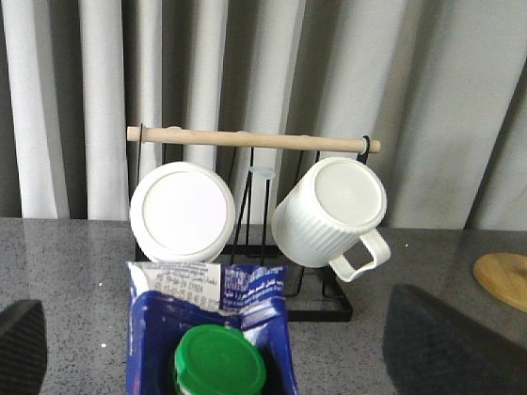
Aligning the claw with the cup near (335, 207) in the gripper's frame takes 97 millimeters to the right and 66 millimeters down.
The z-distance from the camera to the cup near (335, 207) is 393 millimeters.
